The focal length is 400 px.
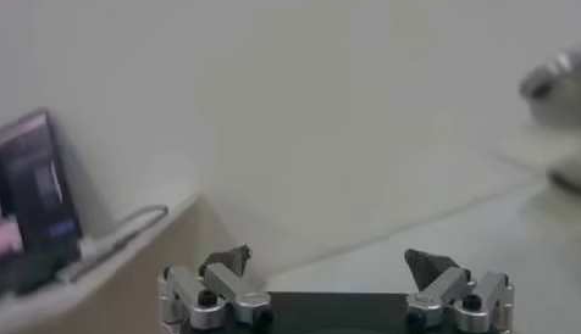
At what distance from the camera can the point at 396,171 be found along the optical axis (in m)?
0.68

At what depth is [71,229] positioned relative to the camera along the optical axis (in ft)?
2.49

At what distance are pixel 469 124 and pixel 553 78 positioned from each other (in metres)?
0.27

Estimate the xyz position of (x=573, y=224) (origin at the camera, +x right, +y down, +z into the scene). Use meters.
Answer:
(0.203, 0.042, 0.276)

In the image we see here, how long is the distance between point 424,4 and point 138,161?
1.909 feet

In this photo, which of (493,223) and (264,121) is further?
(264,121)

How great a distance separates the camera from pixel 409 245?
2.078ft

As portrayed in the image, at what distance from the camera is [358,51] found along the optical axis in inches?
25.90

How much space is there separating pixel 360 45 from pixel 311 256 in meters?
0.38

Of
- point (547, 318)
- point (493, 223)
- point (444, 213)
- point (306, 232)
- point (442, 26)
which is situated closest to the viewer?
point (547, 318)

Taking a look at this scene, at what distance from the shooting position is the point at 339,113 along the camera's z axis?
0.68 meters

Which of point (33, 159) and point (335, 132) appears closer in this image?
point (335, 132)

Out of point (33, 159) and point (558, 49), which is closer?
point (558, 49)

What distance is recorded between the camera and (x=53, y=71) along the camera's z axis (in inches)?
30.71

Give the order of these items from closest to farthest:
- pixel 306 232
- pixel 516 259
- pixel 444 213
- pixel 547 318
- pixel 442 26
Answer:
pixel 547 318 < pixel 516 259 < pixel 442 26 < pixel 444 213 < pixel 306 232

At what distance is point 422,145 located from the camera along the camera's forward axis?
0.67 meters

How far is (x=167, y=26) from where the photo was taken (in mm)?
716

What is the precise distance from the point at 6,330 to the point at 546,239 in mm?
633

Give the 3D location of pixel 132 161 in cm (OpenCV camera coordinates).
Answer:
(-30.0, -1.1, 78.2)

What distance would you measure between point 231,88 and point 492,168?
0.47 metres

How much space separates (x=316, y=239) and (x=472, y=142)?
32.0 cm

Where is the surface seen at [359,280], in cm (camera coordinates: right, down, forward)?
(10.5, 17.2, 60.7)

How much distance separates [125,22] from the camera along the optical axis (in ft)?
2.40
